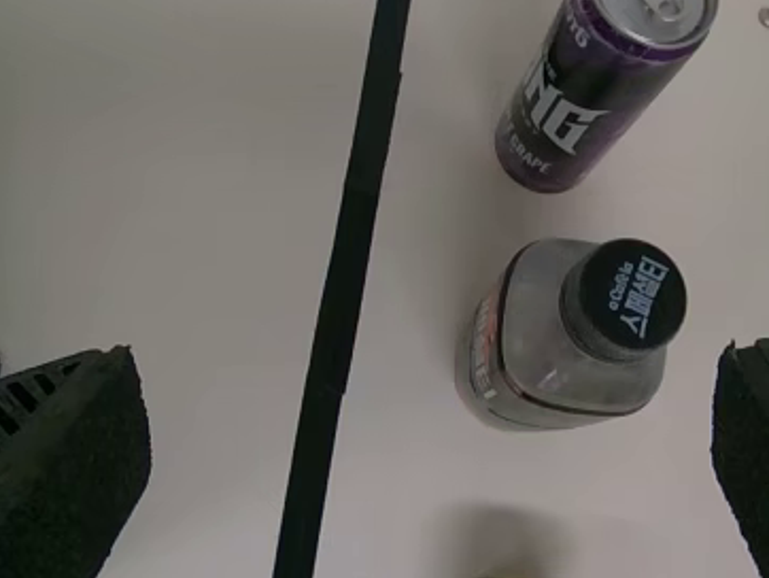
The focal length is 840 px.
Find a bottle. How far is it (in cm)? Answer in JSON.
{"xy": [570, 334], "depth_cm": 28.5}
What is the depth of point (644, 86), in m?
0.342
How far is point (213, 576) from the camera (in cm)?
37.8
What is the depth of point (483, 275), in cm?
44.0
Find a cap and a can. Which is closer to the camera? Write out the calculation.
Cap: at (623, 294), depth ≈ 27.4 cm
Can: at (642, 1), depth ≈ 32.0 cm
Depths: 27.4 < 32.0
Answer: cap
